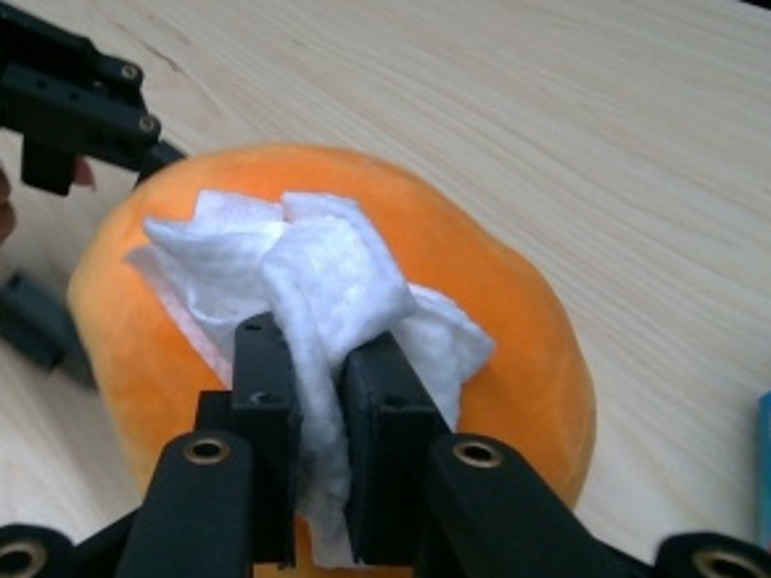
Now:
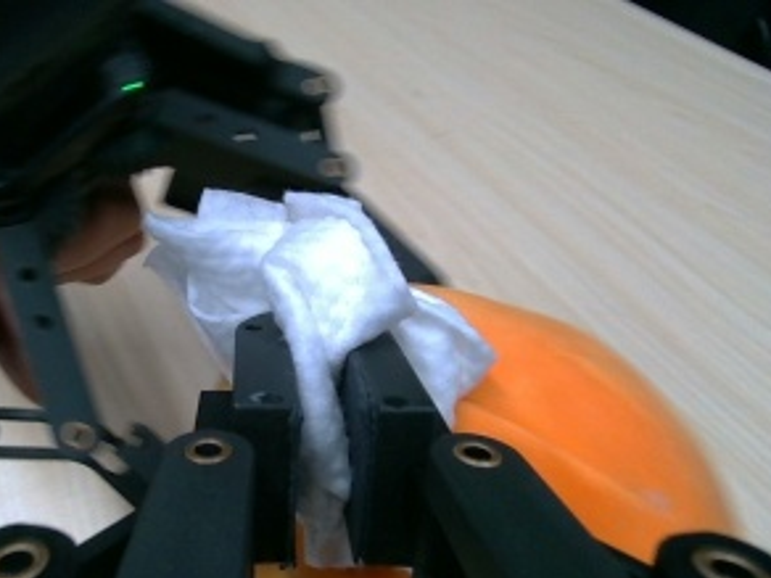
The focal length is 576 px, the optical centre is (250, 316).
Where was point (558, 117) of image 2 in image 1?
[436, 43]
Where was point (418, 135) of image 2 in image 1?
[297, 81]
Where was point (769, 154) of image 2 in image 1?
[642, 47]
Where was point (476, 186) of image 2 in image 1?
[353, 118]
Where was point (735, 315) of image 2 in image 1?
[604, 199]
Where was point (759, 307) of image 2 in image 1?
[627, 188]
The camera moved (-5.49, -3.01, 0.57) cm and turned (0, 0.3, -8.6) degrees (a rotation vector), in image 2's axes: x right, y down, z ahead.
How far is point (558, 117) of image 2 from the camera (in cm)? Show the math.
Same point in image 1: (436, 43)
Lens distortion: small
With the camera's turn undone = (436, 43) rotated by (0, -0.3, 8.6) degrees = (471, 74)
Shift in x = 471 - 558 = -87 px
Pixels from centre = 471 - 250 = 221 px
Depth = (focal length · move right - pixels from centre · move ahead) / shift = (576 · (-5.49) - 221 · 0.57) / (-87) = (-3162.24 - 125.97) / (-87) = -3288.21 / (-87) = 37.8 cm
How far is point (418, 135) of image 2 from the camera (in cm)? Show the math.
Same point in image 1: (297, 81)
Lens distortion: small
With the camera's turn undone = (297, 81) rotated by (0, -0.3, 8.6) degrees = (329, 91)
Shift in x = 329 - 418 = -89 px
Pixels from centre = 329 - 250 = 79 px
Depth = (focal length · move right - pixels from centre · move ahead) / shift = (576 · (-5.49) - 79 · 0.57) / (-89) = (-3162.24 - 45.03) / (-89) = -3207.27 / (-89) = 36.0 cm
